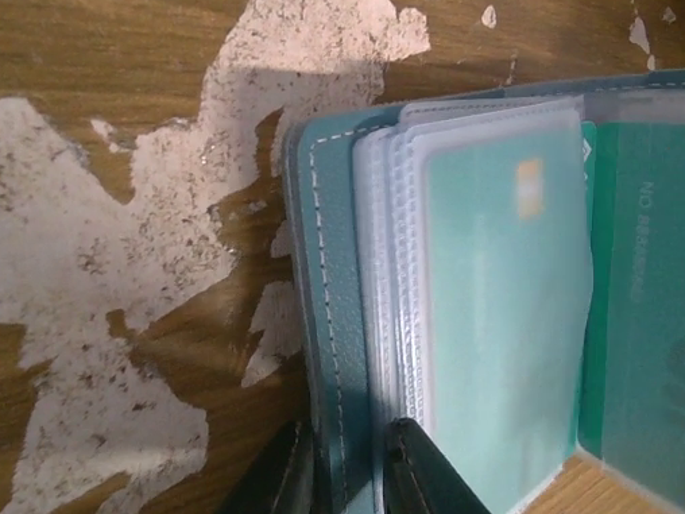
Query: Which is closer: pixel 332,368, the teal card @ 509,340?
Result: pixel 332,368
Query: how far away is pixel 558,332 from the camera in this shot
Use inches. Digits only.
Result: 4.7
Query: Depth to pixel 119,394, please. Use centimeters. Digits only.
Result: 7.5
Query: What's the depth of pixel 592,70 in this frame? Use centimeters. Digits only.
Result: 13.6
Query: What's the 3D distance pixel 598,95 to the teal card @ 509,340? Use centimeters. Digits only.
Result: 5.3
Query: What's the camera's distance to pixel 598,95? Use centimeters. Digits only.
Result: 10.6
